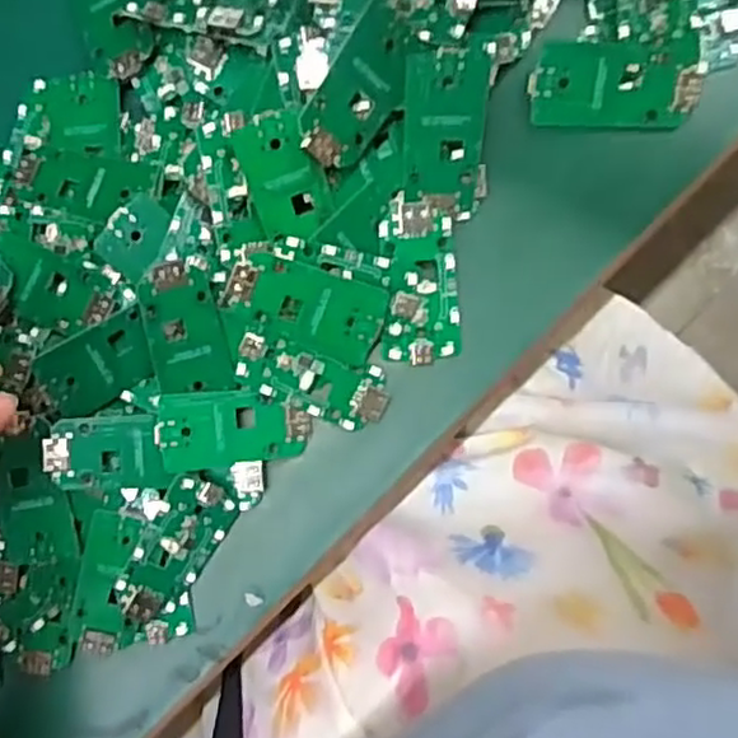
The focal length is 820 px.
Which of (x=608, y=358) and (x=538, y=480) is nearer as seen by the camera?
(x=538, y=480)

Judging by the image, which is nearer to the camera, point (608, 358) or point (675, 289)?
point (608, 358)

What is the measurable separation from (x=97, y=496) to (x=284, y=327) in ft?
0.339

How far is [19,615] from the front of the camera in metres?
0.329

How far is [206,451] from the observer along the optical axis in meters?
0.334

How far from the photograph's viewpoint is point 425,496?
41.5cm

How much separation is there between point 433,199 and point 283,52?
84 mm

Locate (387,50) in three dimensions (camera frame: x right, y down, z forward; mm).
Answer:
(4, -123, 339)

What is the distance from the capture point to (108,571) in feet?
1.066

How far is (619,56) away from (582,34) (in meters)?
0.019

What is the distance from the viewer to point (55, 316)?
0.327m

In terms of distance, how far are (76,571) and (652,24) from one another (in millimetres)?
321

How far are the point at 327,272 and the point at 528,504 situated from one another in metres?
0.160

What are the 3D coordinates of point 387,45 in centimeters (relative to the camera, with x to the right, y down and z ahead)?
(0.3, -12.5, 33.8)

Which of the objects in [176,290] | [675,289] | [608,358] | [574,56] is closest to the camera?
[176,290]

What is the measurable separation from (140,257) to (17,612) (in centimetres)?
16.2

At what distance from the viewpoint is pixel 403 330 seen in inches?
13.82

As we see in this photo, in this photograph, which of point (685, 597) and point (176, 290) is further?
point (685, 597)

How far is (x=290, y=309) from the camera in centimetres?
33.7

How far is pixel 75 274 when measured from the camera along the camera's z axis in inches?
13.06

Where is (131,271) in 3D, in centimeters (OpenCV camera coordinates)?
(-9.9, -3.9, 33.1)

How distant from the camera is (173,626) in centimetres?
33.7

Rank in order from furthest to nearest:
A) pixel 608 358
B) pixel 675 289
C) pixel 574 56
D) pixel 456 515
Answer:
pixel 675 289, pixel 608 358, pixel 456 515, pixel 574 56
